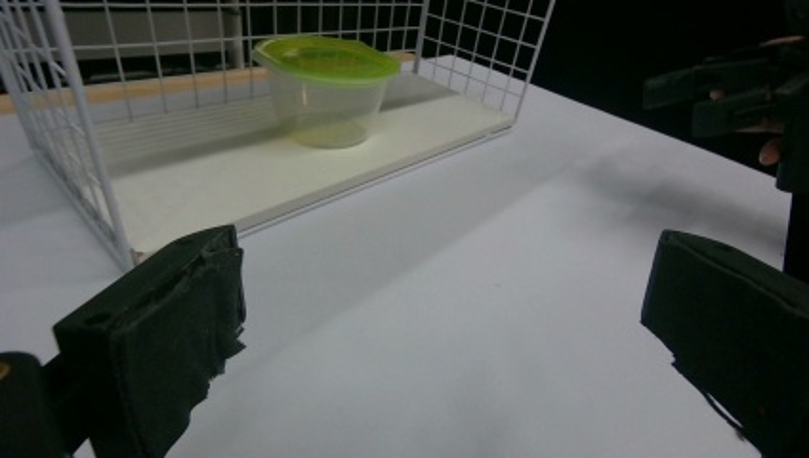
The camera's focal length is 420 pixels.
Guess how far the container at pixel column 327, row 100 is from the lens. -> 29.6 centimetres.
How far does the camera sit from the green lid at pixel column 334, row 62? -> 33.5 centimetres.
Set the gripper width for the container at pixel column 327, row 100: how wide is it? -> 8.6 centimetres.
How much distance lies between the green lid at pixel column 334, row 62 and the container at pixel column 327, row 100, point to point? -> 5.9 centimetres.
